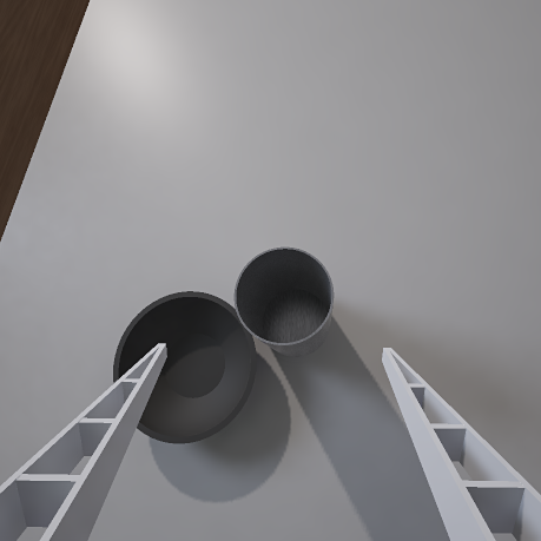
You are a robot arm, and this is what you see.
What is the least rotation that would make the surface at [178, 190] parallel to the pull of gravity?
90 degrees.

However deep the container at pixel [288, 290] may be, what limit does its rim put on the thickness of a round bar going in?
5 cm.

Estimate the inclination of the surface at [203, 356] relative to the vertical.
90 degrees.

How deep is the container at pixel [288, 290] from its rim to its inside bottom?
9 cm.

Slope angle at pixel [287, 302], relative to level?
0 degrees.

